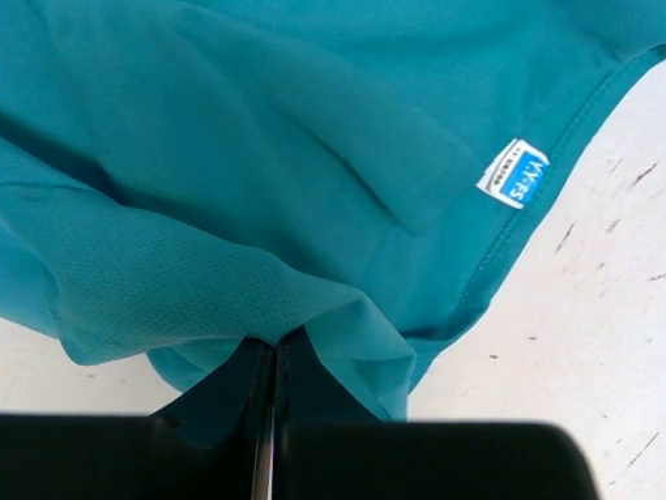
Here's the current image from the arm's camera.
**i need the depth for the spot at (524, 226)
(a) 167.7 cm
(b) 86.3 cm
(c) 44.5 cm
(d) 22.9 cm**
d

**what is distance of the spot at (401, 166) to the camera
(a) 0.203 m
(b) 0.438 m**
a

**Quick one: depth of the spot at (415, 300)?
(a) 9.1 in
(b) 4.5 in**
a

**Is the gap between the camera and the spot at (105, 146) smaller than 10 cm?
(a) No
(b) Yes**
a

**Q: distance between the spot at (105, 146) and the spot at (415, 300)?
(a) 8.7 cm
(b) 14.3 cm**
b

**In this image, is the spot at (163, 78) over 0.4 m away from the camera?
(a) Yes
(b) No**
b

